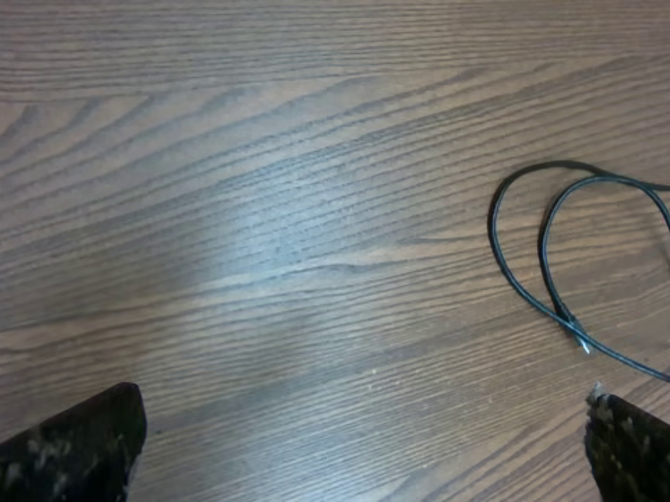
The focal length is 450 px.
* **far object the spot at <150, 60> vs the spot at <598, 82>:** spot at <598, 82>
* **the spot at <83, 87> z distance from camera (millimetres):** 279
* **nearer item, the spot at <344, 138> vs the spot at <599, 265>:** spot at <344, 138>
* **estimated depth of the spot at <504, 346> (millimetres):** 342
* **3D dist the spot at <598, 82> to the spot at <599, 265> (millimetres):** 161
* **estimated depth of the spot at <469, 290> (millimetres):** 336
